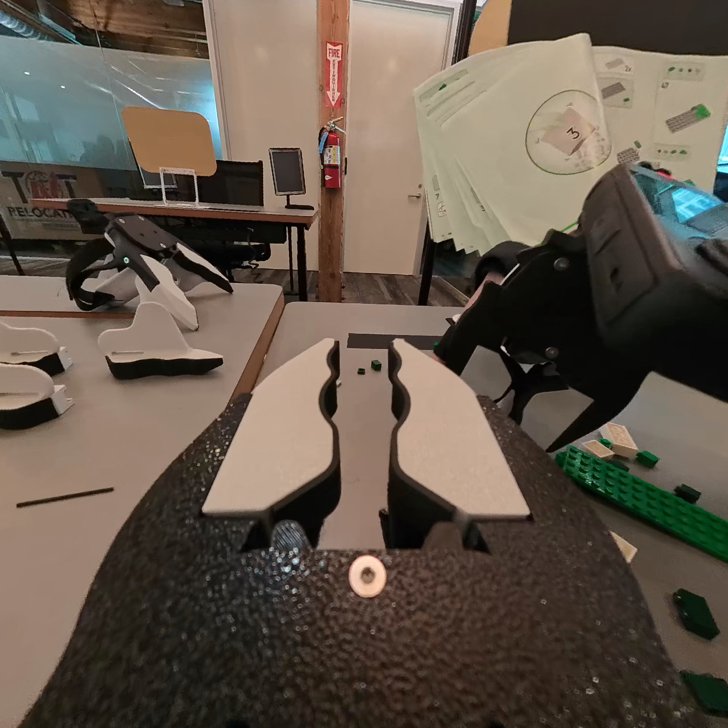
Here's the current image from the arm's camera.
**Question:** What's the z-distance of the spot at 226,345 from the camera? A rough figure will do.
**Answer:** Around 31 centimetres.

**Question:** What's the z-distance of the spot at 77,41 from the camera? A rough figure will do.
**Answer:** Around 275 centimetres.

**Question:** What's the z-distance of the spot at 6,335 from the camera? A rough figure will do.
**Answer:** Around 23 centimetres.

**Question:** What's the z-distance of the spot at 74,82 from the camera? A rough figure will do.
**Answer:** Around 286 centimetres.

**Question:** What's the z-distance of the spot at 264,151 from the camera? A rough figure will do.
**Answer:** Around 310 centimetres.

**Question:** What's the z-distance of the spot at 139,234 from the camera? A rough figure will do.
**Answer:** Around 34 centimetres.

